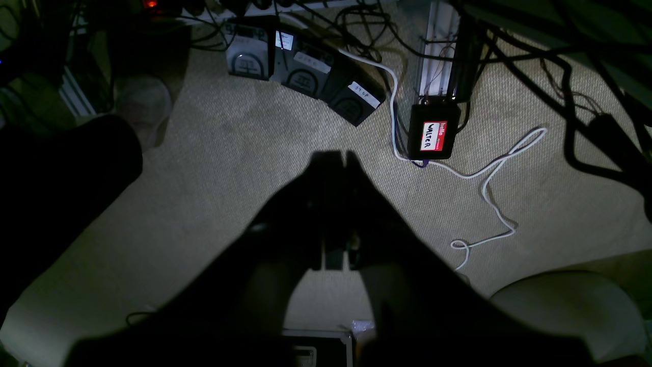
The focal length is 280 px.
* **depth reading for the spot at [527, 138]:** 665 mm
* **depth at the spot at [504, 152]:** 697 mm
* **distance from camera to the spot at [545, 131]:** 656 mm
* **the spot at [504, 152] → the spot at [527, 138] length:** 57 mm
